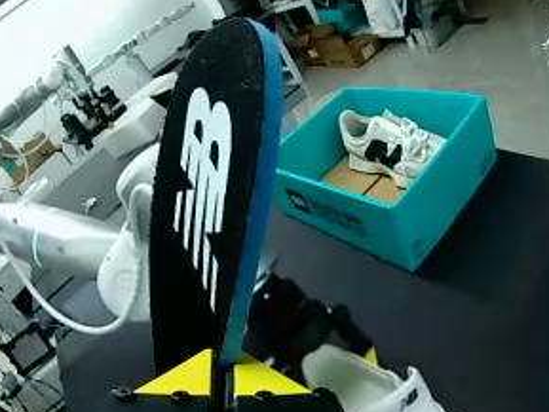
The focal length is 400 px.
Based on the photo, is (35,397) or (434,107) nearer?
(434,107)

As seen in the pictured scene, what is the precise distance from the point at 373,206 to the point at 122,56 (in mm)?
3747

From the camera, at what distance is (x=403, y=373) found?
0.478 metres

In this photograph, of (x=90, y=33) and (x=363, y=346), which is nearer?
(x=363, y=346)

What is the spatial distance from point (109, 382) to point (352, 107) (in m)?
0.809

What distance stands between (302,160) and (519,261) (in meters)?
0.508

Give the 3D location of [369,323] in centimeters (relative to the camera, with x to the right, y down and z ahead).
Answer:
(14.4, 17.4, 56.6)

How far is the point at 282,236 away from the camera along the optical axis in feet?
2.724

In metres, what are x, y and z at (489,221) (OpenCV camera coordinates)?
(0.354, 0.025, 0.588)

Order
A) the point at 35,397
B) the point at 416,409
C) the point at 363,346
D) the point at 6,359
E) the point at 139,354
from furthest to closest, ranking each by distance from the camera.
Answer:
1. the point at 6,359
2. the point at 35,397
3. the point at 139,354
4. the point at 363,346
5. the point at 416,409

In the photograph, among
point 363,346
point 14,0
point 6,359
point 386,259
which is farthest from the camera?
point 14,0

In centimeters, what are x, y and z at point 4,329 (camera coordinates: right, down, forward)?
(-141.2, 66.9, 169.5)

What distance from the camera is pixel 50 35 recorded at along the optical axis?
3.565m

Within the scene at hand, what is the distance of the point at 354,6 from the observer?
3.507 metres

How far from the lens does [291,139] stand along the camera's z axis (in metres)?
0.846

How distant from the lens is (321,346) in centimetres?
41.8

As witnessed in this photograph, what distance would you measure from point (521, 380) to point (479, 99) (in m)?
0.448

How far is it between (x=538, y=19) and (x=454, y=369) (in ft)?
11.193

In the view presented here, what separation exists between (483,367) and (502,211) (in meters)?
0.274

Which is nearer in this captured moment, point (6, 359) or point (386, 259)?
point (386, 259)

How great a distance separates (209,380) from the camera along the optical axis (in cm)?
9.4

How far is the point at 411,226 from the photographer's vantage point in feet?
1.824

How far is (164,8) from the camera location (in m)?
4.121
